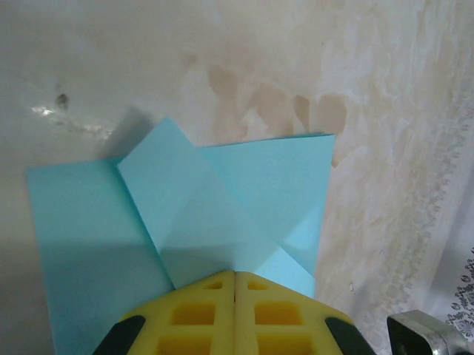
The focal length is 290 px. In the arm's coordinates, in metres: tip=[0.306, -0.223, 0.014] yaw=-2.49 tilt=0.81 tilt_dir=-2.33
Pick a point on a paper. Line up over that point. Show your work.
Paper: at (102, 269)
Where the gripper would land: (229, 283)
Gap right in the image ≈ -0.038 m
Gap up in the image ≈ 0.025 m
Image right, in the arm's axes = (cos(yaw), sin(yaw)) = (cos(-2.49), sin(-2.49)) = (-0.795, -0.606)
Image up, in the arm's axes = (-sin(yaw), cos(yaw)) = (0.606, -0.795)
Move = gap right × image right + gap up × image up = -0.038 × (-0.795, -0.606) + 0.025 × (0.606, -0.795) = (0.045, 0.003) m
Goal = tip + move = (0.306, -0.223) + (0.045, 0.003) = (0.351, -0.220) m
Length of the move = √(0.045² + 0.003²) = 0.045 m
Lined up before the move (within 0.02 m)? 0.045 ≥ 0.02, so no
